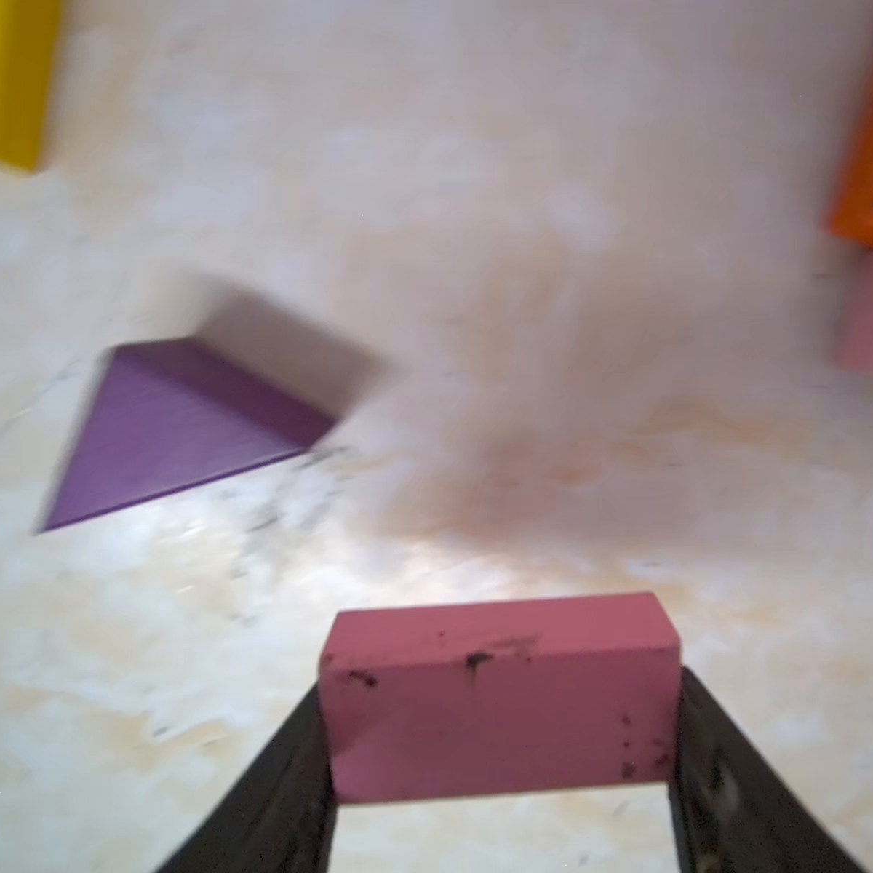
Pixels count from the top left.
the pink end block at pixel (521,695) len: 2.5 inches
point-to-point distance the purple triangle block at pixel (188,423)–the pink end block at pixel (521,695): 3.2 inches
